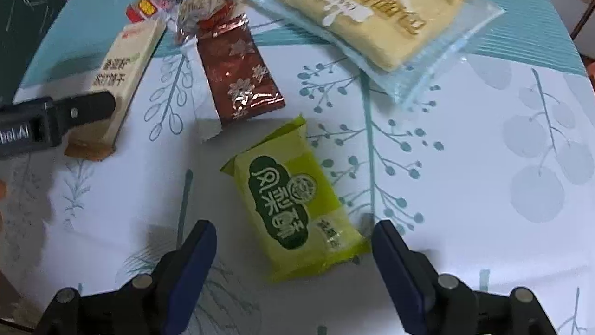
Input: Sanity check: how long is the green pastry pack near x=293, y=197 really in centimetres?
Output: Around 6.7 centimetres
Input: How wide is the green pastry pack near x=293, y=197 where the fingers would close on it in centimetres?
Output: Around 4.0 centimetres
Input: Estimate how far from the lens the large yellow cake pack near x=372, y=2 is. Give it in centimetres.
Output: Around 14.1 centimetres
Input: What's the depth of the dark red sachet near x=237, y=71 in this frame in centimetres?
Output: Around 16.0 centimetres
